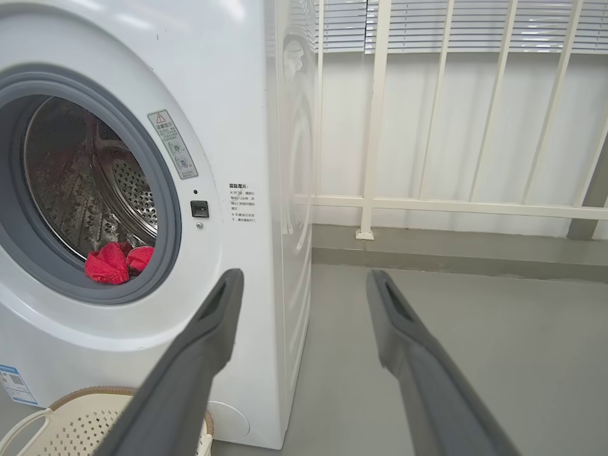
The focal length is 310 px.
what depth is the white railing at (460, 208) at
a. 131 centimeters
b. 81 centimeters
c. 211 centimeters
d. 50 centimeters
a
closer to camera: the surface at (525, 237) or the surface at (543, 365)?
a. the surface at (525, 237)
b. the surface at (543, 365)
b
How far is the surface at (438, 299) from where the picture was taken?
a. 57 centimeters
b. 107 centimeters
b
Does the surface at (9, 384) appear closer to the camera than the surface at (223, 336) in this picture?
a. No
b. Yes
a
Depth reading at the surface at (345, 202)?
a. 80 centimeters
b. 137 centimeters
b
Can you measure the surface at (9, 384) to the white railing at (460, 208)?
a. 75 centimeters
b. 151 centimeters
b
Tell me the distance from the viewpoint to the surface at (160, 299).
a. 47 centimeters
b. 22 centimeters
a
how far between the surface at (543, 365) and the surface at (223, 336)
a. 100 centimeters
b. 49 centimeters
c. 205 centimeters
a
